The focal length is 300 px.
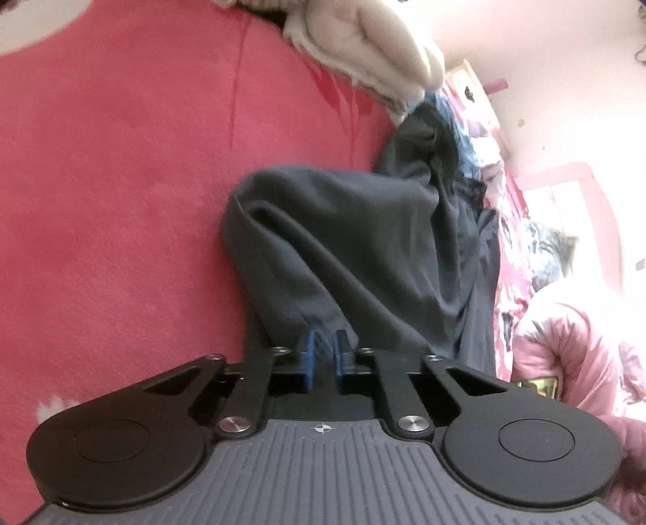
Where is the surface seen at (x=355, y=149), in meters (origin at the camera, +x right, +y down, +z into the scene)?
(0.029, -0.112, 0.277)

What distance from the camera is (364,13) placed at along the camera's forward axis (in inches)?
8.55

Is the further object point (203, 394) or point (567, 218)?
point (567, 218)

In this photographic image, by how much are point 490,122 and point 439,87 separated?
1264 millimetres

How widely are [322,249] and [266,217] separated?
36 mm

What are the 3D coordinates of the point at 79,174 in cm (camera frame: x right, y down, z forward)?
(-11.6, -4.3, 10.3)

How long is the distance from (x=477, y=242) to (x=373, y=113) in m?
0.229

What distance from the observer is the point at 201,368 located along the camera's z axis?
0.083 meters

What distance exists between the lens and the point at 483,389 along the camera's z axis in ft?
0.238

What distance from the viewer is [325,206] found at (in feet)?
0.607

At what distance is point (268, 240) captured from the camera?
0.148 metres

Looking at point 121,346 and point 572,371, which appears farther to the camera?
point 572,371

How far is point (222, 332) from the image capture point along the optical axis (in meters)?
0.145

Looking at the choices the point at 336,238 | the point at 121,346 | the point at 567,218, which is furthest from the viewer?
the point at 567,218

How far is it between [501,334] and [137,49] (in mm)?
695

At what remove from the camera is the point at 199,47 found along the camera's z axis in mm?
162

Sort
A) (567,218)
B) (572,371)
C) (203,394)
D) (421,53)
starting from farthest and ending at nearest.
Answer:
(567,218), (572,371), (421,53), (203,394)

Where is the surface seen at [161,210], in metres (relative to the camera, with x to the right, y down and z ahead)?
(-0.081, -0.027, 0.133)

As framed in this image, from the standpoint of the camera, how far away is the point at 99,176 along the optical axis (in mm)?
111

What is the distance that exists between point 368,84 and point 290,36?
0.121m

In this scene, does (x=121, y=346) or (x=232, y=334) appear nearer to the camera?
(x=121, y=346)

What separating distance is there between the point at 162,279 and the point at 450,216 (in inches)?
12.94

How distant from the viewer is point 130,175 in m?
0.123
